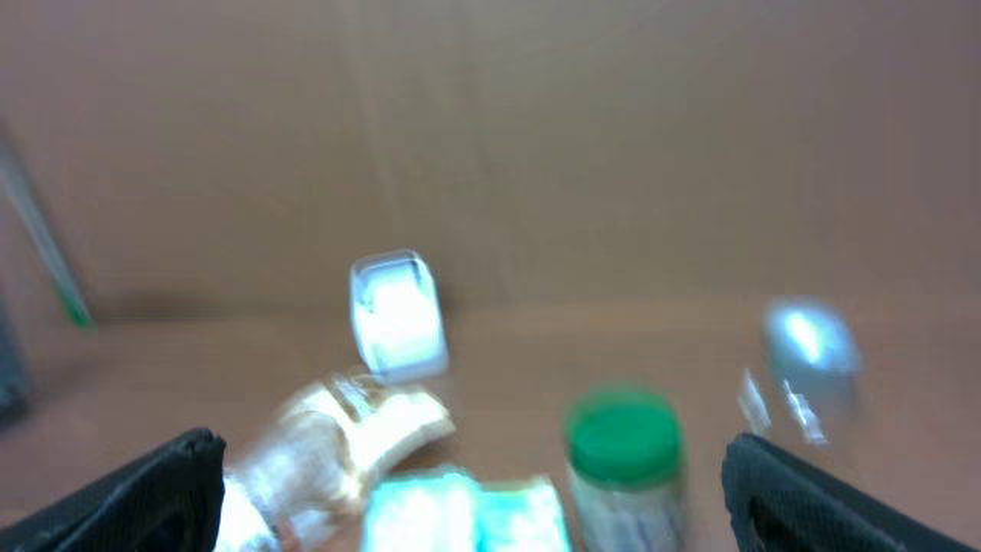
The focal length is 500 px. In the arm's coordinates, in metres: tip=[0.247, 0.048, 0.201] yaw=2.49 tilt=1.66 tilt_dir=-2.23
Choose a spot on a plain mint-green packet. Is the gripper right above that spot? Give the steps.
Plain mint-green packet: pixel (434, 512)
Going straight down, the gripper lands: below the image
Error right in the image ~ -0.063 m
Error up in the image ~ 0.166 m
Image right, in the arm's axes = (cos(yaw), sin(yaw)) = (cos(2.49), sin(2.49)) = (-0.795, 0.606)
Image up, in the arm's axes = (-sin(yaw), cos(yaw)) = (-0.606, -0.795)
Move = error right * image right + error up * image up = -0.063 * (-0.795, 0.606) + 0.166 * (-0.606, -0.795) = (-0.051, -0.170) m
New position = tip + move = (0.247, 0.048) + (-0.051, -0.170) = (0.196, -0.122) m
Distance to move = sqrt((-0.051)**2 + (-0.170)**2) = 0.177 m
Lined up (within 0.02 m)? 0.177 >= 0.02, so no
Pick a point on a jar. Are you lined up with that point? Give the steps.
Jar: pixel (624, 442)
Going straight down, the gripper lands: below the image
Error right in the image ~ 0.054 m
Error up in the image ~ 0.140 m
Image right, in the arm's axes = (cos(yaw), sin(yaw)) = (cos(2.49), sin(2.49)) = (-0.795, 0.606)
Image up, in the arm's axes = (-sin(yaw), cos(yaw)) = (-0.606, -0.795)
Move = error right * image right + error up * image up = 0.054 * (-0.795, 0.606) + 0.140 * (-0.606, -0.795) = (-0.128, -0.079) m
New position = tip + move = (0.247, 0.048) + (-0.128, -0.079) = (0.119, -0.031) m
Distance to move = sqrt((-0.128)**2 + (-0.079)**2) = 0.150 m
Lined up (within 0.02 m)? 0.150 >= 0.02, so no
